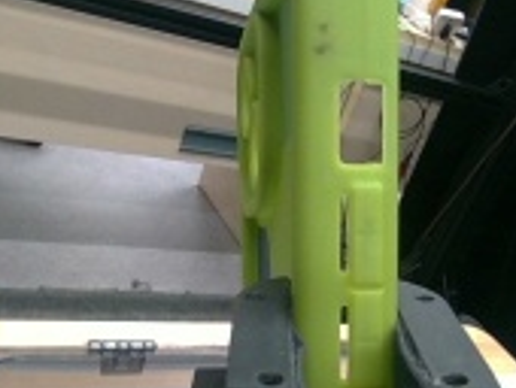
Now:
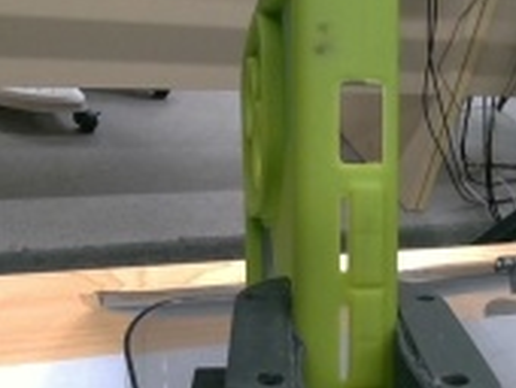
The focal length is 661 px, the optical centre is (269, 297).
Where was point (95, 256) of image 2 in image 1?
out of view
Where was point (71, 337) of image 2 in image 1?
out of view
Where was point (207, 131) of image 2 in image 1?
[79, 184]
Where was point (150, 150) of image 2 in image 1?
[17, 196]
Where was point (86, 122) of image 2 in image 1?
out of view
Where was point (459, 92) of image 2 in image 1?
hidden
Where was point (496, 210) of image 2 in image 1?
hidden
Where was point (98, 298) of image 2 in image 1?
out of view
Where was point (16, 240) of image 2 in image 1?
out of view
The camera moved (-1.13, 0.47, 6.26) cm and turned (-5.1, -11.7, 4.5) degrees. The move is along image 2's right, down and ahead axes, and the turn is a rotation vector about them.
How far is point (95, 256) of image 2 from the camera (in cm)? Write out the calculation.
Same point in image 1: out of view, so can't triangulate
Depth by eye ≈ 140.6 cm
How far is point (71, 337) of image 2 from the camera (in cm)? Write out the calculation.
Same point in image 1: out of view, so can't triangulate
Depth by eye ≈ 35.3 cm
